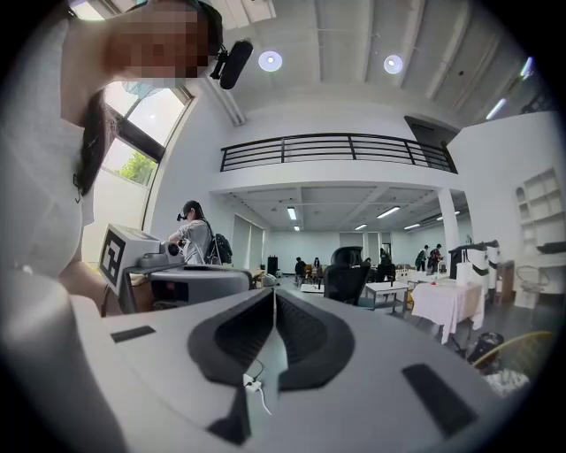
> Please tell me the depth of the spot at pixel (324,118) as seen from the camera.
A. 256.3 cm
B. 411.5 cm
A.
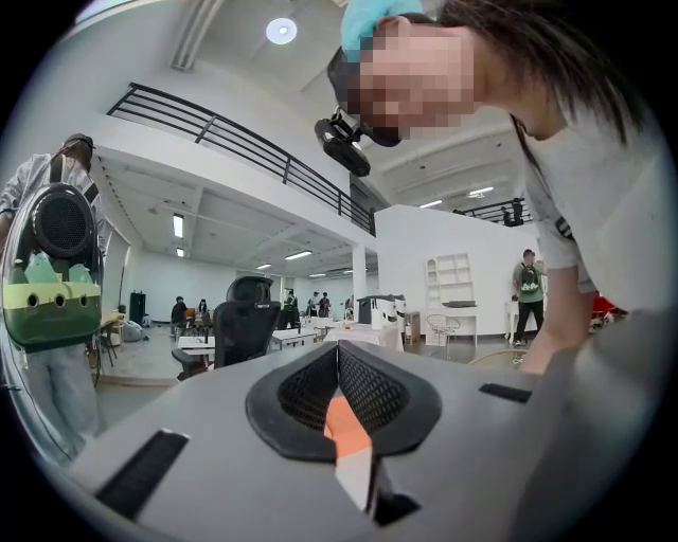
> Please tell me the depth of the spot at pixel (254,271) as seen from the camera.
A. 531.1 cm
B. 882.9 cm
A.
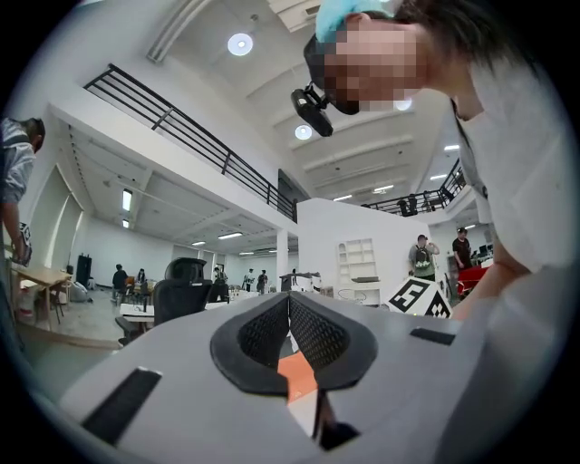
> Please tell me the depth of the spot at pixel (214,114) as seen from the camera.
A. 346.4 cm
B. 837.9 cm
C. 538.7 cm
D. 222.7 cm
D.
